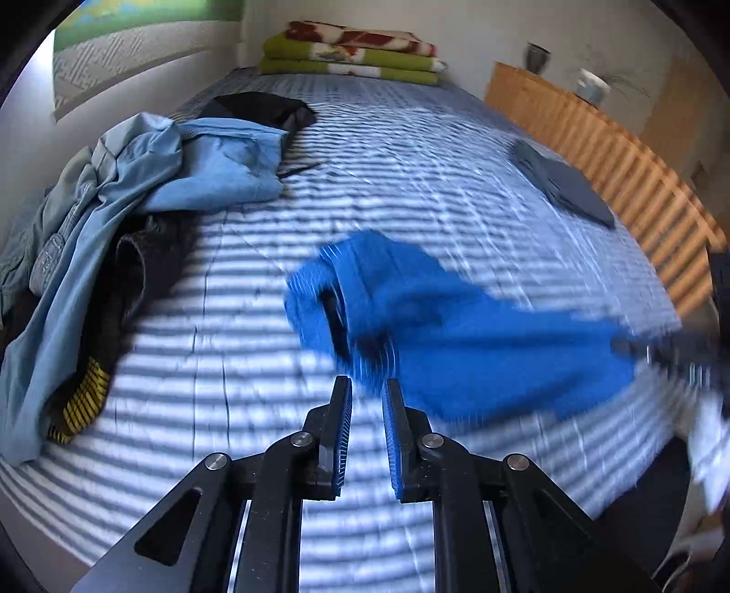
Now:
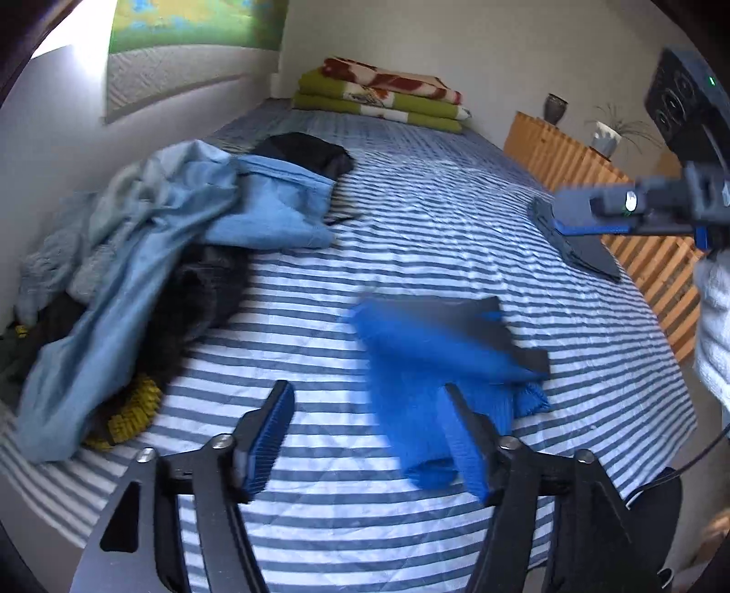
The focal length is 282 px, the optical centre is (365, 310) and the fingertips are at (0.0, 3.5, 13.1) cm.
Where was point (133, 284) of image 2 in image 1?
[73, 266]
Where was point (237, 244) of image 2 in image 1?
[177, 207]
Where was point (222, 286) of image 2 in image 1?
[155, 252]
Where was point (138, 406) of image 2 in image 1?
[87, 392]
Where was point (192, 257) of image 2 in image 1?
[131, 228]
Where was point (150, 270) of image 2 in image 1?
[89, 248]
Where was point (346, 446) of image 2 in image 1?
[293, 416]
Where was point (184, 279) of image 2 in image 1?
[120, 251]
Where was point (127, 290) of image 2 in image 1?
[69, 273]
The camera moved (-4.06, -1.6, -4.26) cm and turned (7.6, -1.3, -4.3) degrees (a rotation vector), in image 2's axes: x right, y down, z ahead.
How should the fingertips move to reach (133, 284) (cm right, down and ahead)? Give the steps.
Same point in image 1: (73, 266)
Lens distortion: too large to triangulate
Estimated depth ~ 20.9 cm
Right of the camera ~ -23.3 cm
Down from the camera ~ -2.6 cm
From the fingertips = (right, down, depth) - fingertips = (-23.3, -2.6, 20.9) - (0.0, 3.5, 13.1) = (-23.3, -6.1, 7.8) cm
Would closing now pinch that exact spot? no
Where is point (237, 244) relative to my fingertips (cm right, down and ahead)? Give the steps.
Same point in image 1: (177, 207)
Lens distortion: too large to triangulate
Estimated depth ~ 31.4 cm
Right of the camera ~ -15.9 cm
Down from the camera ~ -8.1 cm
From the fingertips = (right, down, depth) - fingertips = (-15.9, -8.1, 31.4) - (0.0, 3.5, 13.1) = (-15.9, -11.6, 18.3) cm
Would closing now pinch that exact spot? no
